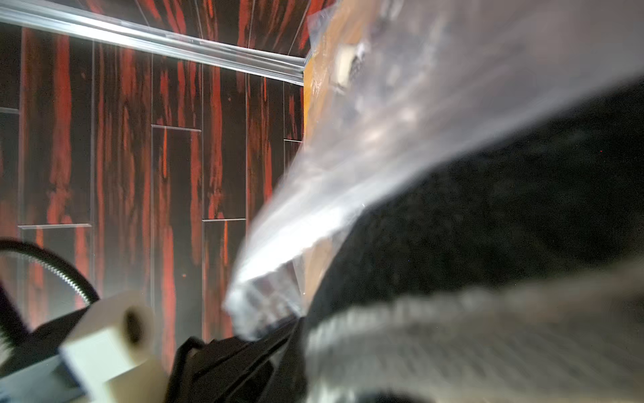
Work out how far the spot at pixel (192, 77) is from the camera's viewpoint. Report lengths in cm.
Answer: 61.6 cm
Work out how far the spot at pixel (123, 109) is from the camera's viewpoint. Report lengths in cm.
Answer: 56.2 cm
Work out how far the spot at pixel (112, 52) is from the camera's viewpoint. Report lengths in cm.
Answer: 55.3 cm
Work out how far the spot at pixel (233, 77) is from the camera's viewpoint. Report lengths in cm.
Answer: 65.4 cm
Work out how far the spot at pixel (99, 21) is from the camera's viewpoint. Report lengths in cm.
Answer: 51.3 cm
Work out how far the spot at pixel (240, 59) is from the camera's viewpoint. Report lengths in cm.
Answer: 63.5 cm
